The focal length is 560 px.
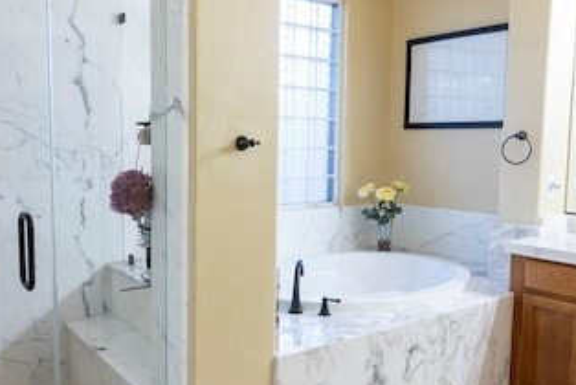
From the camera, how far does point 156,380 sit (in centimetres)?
178

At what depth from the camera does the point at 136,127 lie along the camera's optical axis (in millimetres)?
2401

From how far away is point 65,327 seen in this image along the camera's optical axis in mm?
2442

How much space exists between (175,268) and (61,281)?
3.60ft

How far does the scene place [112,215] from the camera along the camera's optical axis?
2.39 m

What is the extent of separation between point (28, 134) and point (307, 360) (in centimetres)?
164

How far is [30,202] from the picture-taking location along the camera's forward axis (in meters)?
2.53

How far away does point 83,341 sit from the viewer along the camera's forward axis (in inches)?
91.2

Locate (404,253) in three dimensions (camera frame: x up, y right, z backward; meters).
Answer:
(-0.39, 0.71, -3.54)

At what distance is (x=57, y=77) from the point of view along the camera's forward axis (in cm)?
254

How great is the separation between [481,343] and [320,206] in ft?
4.35

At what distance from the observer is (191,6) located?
1610mm

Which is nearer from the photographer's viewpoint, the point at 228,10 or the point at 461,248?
the point at 228,10

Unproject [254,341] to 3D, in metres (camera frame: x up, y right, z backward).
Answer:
(-0.49, -0.12, -1.80)

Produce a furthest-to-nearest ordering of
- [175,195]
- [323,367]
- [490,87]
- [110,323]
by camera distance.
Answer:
[490,87]
[110,323]
[323,367]
[175,195]

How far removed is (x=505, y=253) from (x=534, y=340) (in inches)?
19.5

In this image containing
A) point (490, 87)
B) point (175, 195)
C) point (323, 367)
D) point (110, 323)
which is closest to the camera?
point (175, 195)

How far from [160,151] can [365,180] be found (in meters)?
2.28

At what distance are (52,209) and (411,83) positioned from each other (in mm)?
2405

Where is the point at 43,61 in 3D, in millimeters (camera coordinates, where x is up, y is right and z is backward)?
(616, -1159, -2536)

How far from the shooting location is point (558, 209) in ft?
9.98

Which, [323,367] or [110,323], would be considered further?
[110,323]
